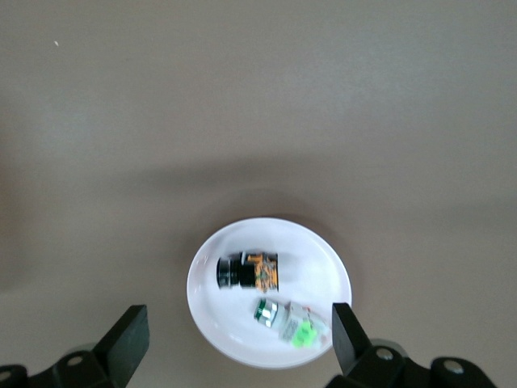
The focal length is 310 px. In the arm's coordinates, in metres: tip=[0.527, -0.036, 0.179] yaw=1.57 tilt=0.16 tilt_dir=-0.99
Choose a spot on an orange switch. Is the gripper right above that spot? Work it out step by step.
Orange switch: pixel (247, 272)
Where the gripper would land: (270, 217)
Offset right in the picture ≈ -0.024 m
Offset up in the picture ≈ -0.056 m
Picture right, in the arm's axes = (cos(yaw), sin(yaw)) = (cos(1.57), sin(1.57)) = (0.001, 1.000)
Picture up, in the arm's axes = (-sin(yaw), cos(yaw)) = (-1.000, 0.001)
Move = offset right · picture right + offset up · picture up = -0.024 · (0.001, 1.000) + (-0.056) · (-1.000, 0.001) = (0.056, -0.024) m
New position = tip + move = (0.527, -0.036) + (0.056, -0.024) = (0.583, -0.060) m
Distance to move = √(0.056² + (-0.024)²) = 0.061 m
Lined up (within 0.02 m)? 0.061 ≥ 0.02, so no
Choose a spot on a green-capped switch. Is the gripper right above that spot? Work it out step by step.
Green-capped switch: pixel (287, 318)
Where the gripper would land: (270, 217)
Offset right in the picture ≈ 0.018 m
Offset up in the picture ≈ -0.114 m
Picture right, in the arm's axes = (cos(yaw), sin(yaw)) = (cos(1.57), sin(1.57)) = (0.001, 1.000)
Picture up, in the arm's axes = (-sin(yaw), cos(yaw)) = (-1.000, 0.001)
Move = offset right · picture right + offset up · picture up = 0.018 · (0.001, 1.000) + (-0.114) · (-1.000, 0.001) = (0.114, 0.018) m
New position = tip + move = (0.527, -0.036) + (0.114, 0.018) = (0.641, -0.018) m
Distance to move = √(0.114² + 0.018²) = 0.115 m
Lined up (within 0.02 m)? 0.115 ≥ 0.02, so no
